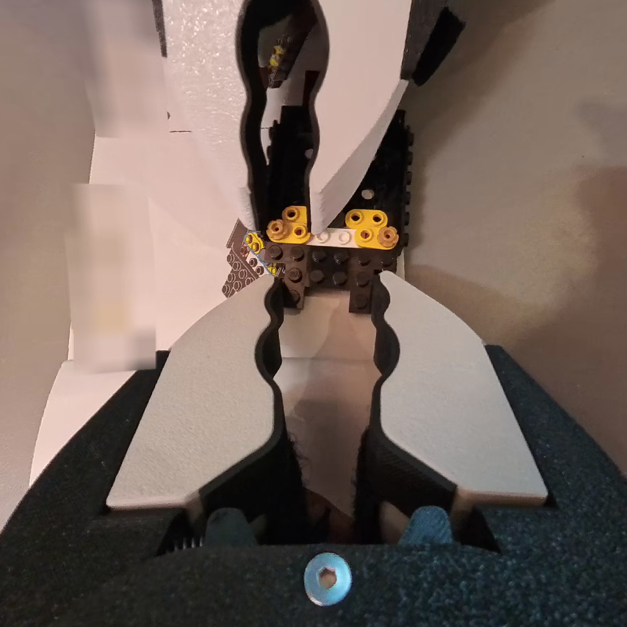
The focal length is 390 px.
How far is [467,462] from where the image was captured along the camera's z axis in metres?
0.07

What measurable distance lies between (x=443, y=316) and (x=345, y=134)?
0.06m

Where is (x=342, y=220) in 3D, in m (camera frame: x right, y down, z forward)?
(0.012, -0.036, 0.148)

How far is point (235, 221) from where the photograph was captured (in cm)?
16.0

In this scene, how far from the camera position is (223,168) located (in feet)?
0.41

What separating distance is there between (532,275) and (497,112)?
0.07 meters

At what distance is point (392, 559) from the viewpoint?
5.2 cm

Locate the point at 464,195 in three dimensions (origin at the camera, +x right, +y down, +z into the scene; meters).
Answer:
(0.061, -0.048, 0.154)

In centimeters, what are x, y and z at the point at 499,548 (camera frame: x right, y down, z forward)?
(2.7, 3.3, 5.6)

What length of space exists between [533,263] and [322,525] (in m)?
0.12

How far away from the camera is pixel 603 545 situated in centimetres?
5.5

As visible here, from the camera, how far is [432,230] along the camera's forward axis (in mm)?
153

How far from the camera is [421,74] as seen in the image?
149 mm

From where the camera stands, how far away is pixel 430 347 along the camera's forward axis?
93mm

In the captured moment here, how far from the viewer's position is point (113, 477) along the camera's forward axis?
69 mm
